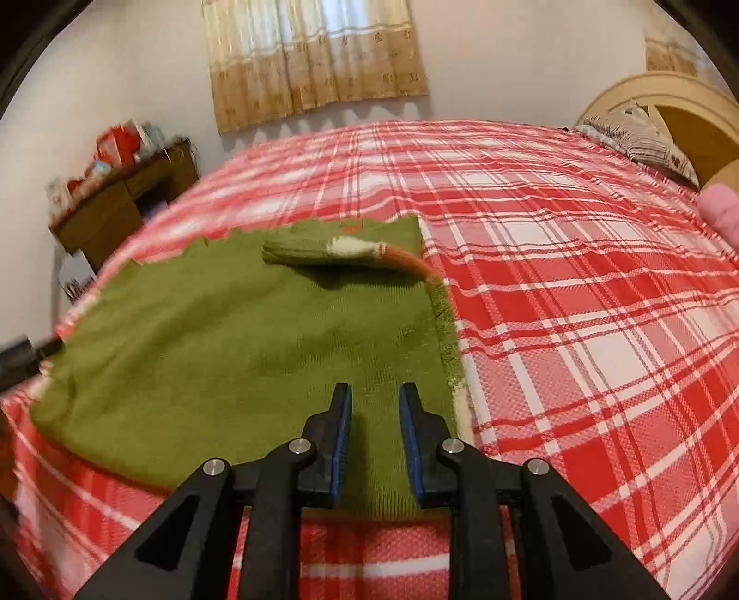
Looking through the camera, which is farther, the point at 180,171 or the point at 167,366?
the point at 180,171

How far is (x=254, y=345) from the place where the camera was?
0.505 ft

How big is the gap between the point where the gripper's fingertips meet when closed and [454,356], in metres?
0.044

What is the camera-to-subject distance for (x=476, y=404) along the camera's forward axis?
0.129 m

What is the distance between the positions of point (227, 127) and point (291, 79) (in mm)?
578

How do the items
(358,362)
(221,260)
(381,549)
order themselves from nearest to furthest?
(381,549) < (358,362) < (221,260)

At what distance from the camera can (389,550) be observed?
3.43 inches

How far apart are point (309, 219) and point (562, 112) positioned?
7.644 feet

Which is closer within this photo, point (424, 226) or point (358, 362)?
point (358, 362)

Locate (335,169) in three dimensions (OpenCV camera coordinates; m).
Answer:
(-0.066, -0.271, 0.465)

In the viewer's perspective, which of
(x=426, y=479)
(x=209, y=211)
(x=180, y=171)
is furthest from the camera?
(x=180, y=171)

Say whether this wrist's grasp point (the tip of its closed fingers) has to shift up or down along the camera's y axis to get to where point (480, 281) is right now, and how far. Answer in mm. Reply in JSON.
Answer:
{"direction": "up", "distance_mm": 64}

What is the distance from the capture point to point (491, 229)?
25.7 cm

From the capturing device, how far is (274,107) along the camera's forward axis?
1.465 metres

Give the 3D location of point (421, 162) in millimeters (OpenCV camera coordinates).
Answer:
(90, -275, 444)

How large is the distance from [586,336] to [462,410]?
11.5 cm

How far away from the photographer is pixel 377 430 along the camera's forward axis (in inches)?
4.62

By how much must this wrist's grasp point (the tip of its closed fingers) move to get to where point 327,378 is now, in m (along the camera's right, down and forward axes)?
(-0.023, -0.006, 0.009)

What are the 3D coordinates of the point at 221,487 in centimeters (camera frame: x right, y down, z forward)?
(-4.0, 4.5, 5.8)

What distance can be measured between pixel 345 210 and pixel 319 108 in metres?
1.840

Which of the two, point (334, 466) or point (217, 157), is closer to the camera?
point (334, 466)

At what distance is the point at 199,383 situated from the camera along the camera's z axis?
140mm

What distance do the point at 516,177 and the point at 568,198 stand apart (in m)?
0.096

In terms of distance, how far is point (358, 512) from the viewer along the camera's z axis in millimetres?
96

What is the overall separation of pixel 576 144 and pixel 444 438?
1.078m

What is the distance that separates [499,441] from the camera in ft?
0.377

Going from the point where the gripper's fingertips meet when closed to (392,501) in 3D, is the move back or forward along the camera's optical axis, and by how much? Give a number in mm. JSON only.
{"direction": "back", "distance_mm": 33}
